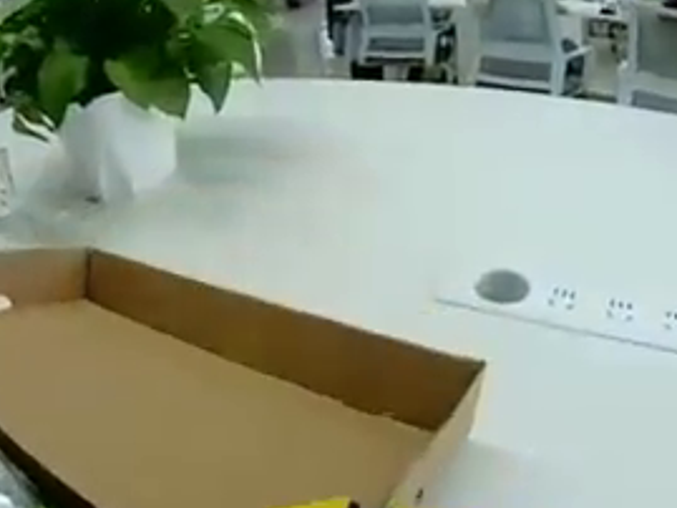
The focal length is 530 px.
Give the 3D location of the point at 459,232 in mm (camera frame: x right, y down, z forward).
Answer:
(103, -18, 443)

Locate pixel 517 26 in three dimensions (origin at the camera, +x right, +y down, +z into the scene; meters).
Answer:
(0.861, -1.118, 2.321)

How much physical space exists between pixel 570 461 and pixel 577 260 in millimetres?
197

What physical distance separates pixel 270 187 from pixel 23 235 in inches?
11.71

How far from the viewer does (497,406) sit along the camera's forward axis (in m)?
0.272

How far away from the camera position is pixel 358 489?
0.191 m

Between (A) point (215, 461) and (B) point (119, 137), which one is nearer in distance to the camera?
(A) point (215, 461)

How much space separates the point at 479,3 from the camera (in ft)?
7.922

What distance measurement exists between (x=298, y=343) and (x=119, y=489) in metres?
0.132

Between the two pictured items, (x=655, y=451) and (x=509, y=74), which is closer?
(x=655, y=451)

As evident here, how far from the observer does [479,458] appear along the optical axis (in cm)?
24.4

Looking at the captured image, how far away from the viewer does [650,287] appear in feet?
1.124

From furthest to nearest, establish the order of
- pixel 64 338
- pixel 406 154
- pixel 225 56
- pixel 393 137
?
pixel 393 137
pixel 406 154
pixel 225 56
pixel 64 338

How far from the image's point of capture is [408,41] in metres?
3.037

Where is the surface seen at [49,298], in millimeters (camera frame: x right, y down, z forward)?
(-208, 31, 340)

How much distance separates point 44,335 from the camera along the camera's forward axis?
0.939 ft

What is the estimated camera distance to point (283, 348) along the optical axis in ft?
0.930

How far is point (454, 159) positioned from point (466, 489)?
430 millimetres

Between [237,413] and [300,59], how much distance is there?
4888mm

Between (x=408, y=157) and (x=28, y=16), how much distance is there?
0.459 metres

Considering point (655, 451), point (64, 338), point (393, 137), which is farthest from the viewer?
point (393, 137)

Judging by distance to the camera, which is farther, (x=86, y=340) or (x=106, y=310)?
(x=106, y=310)

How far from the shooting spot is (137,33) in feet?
1.603
